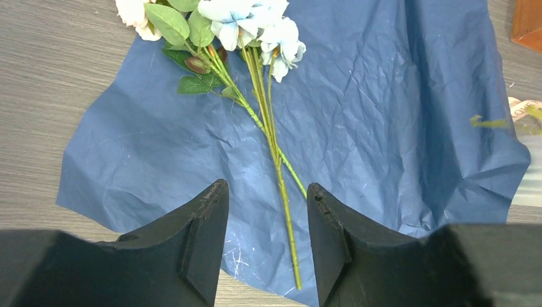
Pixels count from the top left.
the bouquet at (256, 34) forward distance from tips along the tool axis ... 0.21 m
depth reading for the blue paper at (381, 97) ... 0.40 m
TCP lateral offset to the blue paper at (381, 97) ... right by 0.16 m
